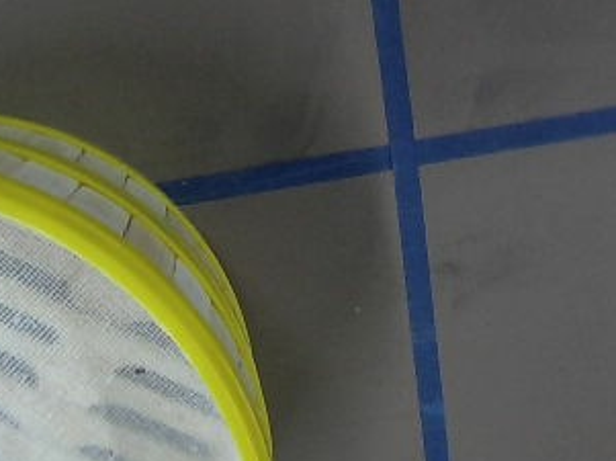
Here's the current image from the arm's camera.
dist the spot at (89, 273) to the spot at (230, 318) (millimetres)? 52 millimetres.
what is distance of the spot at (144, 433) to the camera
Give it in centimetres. 28.1 centimetres.
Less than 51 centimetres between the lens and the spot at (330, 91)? Yes.
